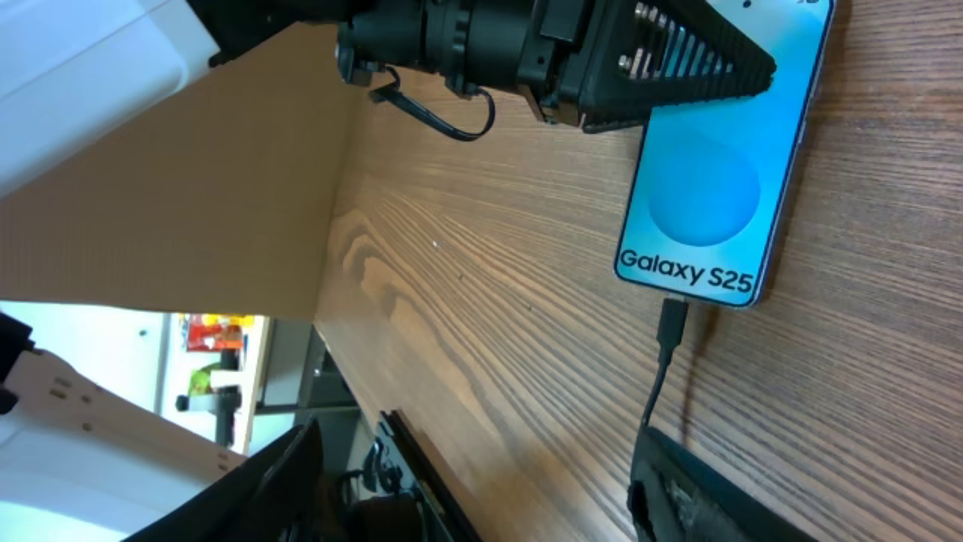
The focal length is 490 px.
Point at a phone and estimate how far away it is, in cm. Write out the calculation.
Pixel: (716, 155)
Edge pixels: (650, 119), (793, 157)
Size in pixels = √((793 - 650)² + (157 - 119)²) = 148 px
Physical size ≈ 6.6 cm
Depth = focal length × physical size / size in pixels = 490 × 6.6 / 148 = 21.9 cm
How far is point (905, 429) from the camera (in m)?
0.18
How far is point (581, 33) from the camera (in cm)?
20.5
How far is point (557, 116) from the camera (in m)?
0.24
